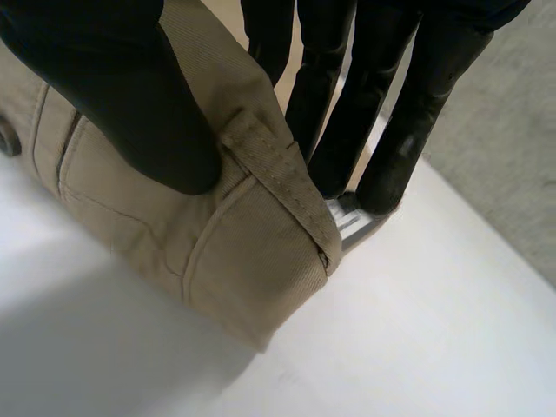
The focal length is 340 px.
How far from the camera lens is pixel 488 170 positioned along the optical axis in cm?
57.6

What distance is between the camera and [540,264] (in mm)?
569

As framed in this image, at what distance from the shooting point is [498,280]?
46.5cm

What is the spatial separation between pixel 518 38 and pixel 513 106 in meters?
0.10

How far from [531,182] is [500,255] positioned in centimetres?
13.3

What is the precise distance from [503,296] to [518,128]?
27.5cm

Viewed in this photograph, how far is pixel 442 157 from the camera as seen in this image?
23.98 inches

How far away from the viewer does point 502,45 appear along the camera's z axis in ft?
1.72

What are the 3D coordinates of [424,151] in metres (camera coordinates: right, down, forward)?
(0.272, -0.099, 0.621)

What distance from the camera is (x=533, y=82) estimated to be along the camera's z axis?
514mm

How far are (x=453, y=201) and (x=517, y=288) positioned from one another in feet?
0.53

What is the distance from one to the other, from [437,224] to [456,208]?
11.2cm

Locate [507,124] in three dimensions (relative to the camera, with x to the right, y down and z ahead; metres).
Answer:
(0.374, -0.130, 0.545)

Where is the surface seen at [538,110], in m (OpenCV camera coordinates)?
(0.404, -0.146, 0.520)

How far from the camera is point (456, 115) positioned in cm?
58.1

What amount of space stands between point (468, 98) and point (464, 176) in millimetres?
132

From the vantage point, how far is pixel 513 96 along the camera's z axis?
53.2 centimetres

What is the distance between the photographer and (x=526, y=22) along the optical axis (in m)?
0.50
